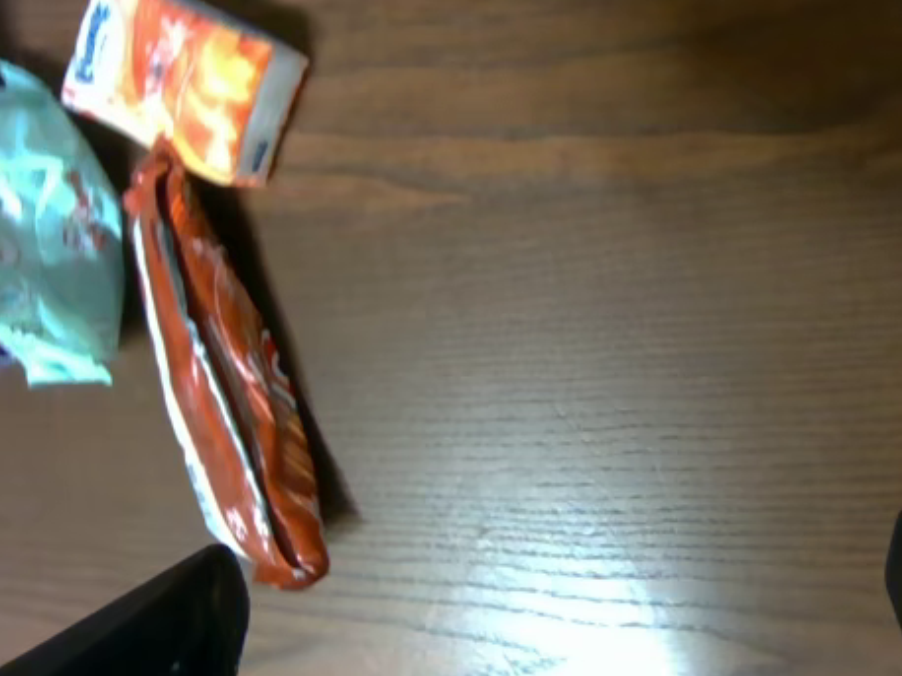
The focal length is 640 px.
Were the orange foil-wrapped snack bar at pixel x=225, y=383 swapped with the green packet at pixel x=36, y=215, would the orange foil-wrapped snack bar move toward the right side of the frame?
no
Along the image's horizontal, which way should someone push the orange foil-wrapped snack bar to move it toward the green packet at pixel x=36, y=215, right or left?
left
If you rotated this photo by 180 degrees, would the green packet at pixel x=36, y=215 be the higher of the two, compared with the orange foil-wrapped snack bar?
no
Suppose you tipped the photo onto its side so its top edge faced right. Which of the orange foil-wrapped snack bar or the green packet at pixel x=36, y=215 would sit nearer the left edge?
the orange foil-wrapped snack bar
